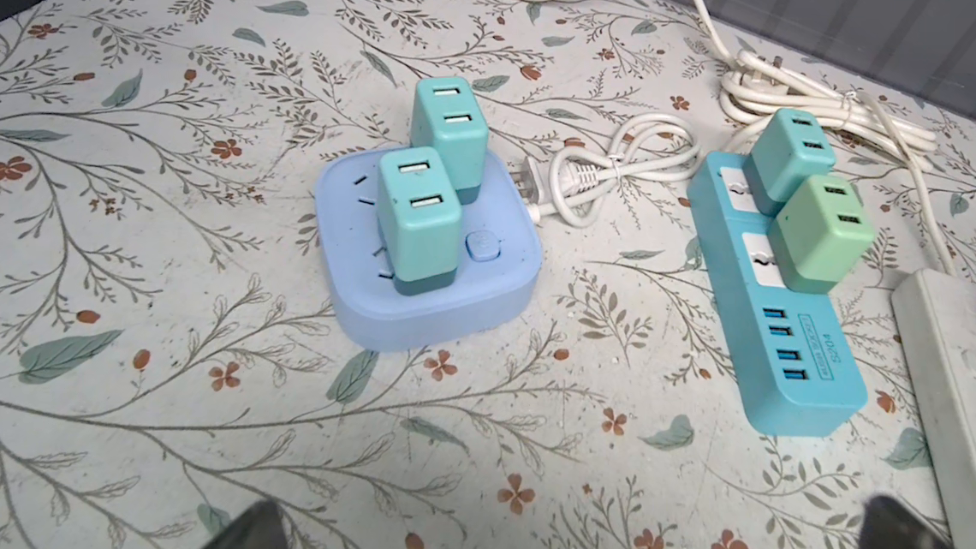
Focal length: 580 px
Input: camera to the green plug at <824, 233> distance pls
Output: Roughly 28.0 cm
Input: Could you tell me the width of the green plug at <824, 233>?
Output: Roughly 5.5 cm
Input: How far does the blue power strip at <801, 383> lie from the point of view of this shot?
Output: Roughly 27.0 cm
